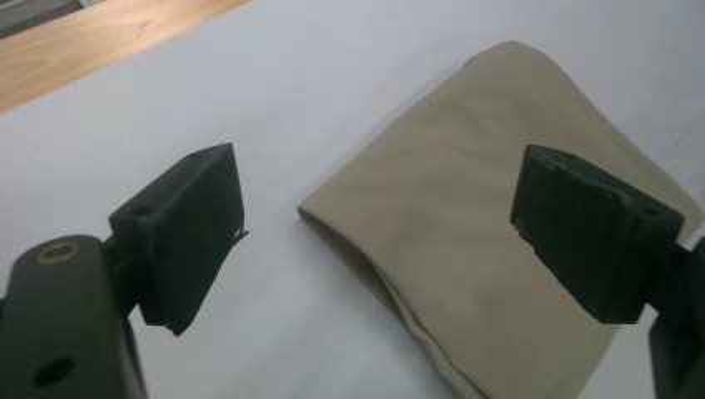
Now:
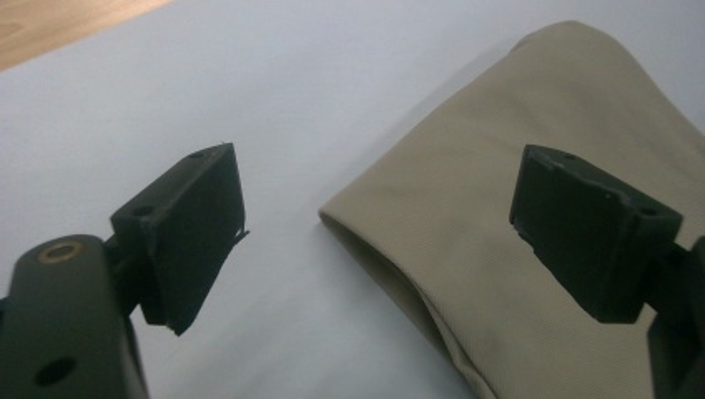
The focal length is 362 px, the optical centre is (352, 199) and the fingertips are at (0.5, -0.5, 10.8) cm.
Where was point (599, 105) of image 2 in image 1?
[535, 112]
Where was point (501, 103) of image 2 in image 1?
[452, 113]
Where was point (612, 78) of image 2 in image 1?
[546, 90]
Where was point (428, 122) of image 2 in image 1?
[390, 130]
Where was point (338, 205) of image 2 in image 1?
[314, 202]
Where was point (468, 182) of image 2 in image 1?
[424, 180]
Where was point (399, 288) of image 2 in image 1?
[374, 279]
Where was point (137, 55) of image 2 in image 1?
[144, 83]
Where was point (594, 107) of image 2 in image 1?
[531, 114]
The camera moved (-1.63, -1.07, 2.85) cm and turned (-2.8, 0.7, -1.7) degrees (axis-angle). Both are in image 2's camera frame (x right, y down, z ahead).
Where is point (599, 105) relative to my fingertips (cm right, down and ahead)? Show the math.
Same point in image 1: (535, 112)
Lens distortion: small
Corrected for the turn = (535, 112) rotated by (2.8, -0.7, 1.7) degrees = (535, 99)
Parallax in x = 535 - 599 = -64 px
Pixels from centre = 535 - 352 = 183 px
Depth = (focal length × move right - pixels from centre × move ahead) / parallax = (362 × (-1.63) - 183 × 2.85) / (-64) = (-590.06 - 521.55) / (-64) = -1111.61 / (-64) = 17.4 cm
Right of the camera = (x - centre x) × depth / focal length = (599 - 352) × 17.4 / 362 = 11.9 cm
Down from the camera = (y - centre y) × depth / focal length = (105 - 199) × 17.4 / 362 = -4.5 cm
Offset = (right, down, depth) - fingertips = (11.9, -4.5, 17.4) - (0.5, -0.5, 10.8) = (11.4, -4.0, 6.6) cm
Between the fingers? no
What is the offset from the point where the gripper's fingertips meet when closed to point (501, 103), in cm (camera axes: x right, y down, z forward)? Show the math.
Same point in image 1: (452, 113)
Lens distortion: small
Corrected for the turn = (452, 113) rotated by (2.8, -0.7, 1.7) degrees = (451, 97)
Parallax in x = 451 - 501 = -50 px
Pixels from centre = 451 - 352 = 99 px
Depth = (focal length × move right - pixels from centre × move ahead) / parallax = (362 × (-1.63) - 99 × 2.85) / (-50) = (-590.06 - 282.15) / (-50) = -872.21 / (-50) = 17.4 cm
Right of the camera = (x - centre x) × depth / focal length = (501 - 352) × 17.4 / 362 = 7.2 cm
Down from the camera = (y - centre y) × depth / focal length = (103 - 199) × 17.4 / 362 = -4.6 cm
Offset = (right, down, depth) - fingertips = (7.2, -4.6, 17.4) - (0.5, -0.5, 10.8) = (6.7, -4.1, 6.6) cm
Between the fingers? no
